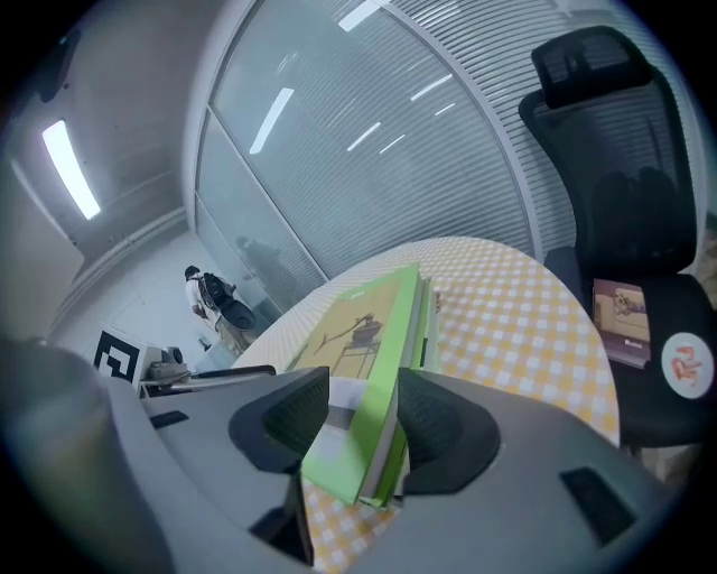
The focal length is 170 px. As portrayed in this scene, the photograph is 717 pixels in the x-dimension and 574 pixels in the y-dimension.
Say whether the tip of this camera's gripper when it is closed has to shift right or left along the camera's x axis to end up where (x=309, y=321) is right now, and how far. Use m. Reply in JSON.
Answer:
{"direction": "left", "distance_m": 0.145}

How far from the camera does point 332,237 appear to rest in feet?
2.95

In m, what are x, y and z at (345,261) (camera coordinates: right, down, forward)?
(-0.078, -0.135, 0.958)

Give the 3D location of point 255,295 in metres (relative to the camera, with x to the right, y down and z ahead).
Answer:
(-1.355, 0.130, 2.027)

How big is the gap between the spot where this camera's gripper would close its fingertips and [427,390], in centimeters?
5.3

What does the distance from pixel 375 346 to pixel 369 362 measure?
0.56 inches

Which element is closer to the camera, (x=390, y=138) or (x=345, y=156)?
(x=390, y=138)

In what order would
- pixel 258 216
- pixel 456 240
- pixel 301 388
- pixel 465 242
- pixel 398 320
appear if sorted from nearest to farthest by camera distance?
pixel 301 388, pixel 398 320, pixel 465 242, pixel 456 240, pixel 258 216

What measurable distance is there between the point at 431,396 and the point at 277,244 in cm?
131.9

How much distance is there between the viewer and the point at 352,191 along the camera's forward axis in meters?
0.69

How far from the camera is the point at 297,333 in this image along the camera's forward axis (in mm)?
477

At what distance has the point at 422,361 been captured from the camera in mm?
135

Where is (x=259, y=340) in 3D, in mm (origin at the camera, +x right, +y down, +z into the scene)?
(-457, 251, 692)

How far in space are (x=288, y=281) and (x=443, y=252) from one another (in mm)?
1302

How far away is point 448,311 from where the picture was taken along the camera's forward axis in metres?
0.21

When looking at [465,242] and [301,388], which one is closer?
[301,388]

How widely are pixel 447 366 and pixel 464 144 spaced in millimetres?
649

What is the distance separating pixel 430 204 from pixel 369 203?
10.19 inches

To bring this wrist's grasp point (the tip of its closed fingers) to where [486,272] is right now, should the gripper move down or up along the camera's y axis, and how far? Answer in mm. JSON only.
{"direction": "up", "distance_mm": 72}

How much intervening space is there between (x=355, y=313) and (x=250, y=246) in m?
1.58

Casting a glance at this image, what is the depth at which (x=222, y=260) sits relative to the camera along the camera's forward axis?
1981 millimetres

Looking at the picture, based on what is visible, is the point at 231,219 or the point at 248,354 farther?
the point at 231,219

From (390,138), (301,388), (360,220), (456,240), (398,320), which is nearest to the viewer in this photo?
(301,388)

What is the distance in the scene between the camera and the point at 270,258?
1.32 metres

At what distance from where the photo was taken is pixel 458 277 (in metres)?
0.26

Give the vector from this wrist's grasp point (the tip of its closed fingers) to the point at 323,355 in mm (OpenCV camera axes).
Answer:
(-29, 17, 52)

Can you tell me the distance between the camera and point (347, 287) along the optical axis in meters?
0.57
